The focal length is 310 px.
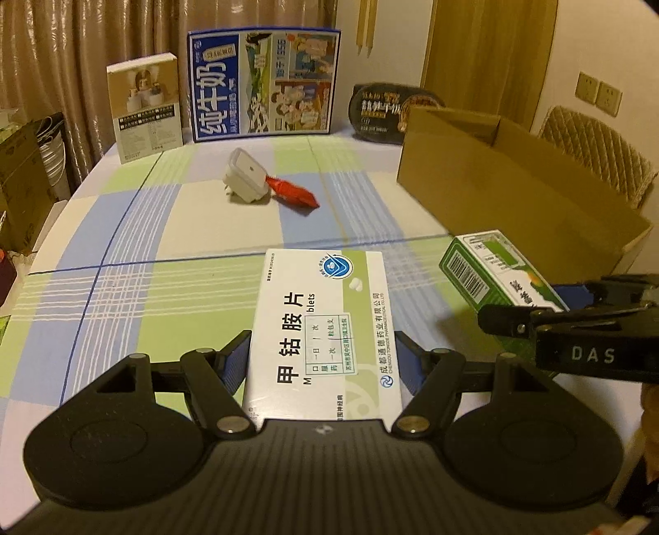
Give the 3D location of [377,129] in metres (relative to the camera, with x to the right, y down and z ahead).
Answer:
(0.105, -0.251, 0.547)

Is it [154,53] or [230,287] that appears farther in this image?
[154,53]

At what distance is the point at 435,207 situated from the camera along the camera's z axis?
1.228 feet

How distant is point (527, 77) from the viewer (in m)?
0.654

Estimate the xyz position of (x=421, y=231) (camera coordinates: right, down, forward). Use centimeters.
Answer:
(12.1, -3.5, 35.8)

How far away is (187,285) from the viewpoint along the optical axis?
0.873 feet

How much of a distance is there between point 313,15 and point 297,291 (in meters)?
1.368

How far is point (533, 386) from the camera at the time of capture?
0.068 meters

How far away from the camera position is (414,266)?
311 mm

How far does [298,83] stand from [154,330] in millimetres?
470

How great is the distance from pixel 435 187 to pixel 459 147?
69 millimetres

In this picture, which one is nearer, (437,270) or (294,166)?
(437,270)

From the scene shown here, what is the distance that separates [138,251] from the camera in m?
0.291

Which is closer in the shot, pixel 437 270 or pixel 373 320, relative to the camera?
pixel 373 320

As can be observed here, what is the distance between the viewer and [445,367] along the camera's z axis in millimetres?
84

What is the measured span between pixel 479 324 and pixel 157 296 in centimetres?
26.2

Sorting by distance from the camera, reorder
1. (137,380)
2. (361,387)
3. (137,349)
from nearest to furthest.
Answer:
1. (137,380)
2. (361,387)
3. (137,349)

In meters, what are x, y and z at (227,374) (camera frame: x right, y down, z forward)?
(-0.034, 0.041, 0.098)

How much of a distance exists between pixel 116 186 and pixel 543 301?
1.747 feet

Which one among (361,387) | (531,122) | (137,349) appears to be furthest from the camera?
(531,122)

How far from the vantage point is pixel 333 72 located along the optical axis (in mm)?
484

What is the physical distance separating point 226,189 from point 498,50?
2.626 feet

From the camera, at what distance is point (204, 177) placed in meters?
0.417
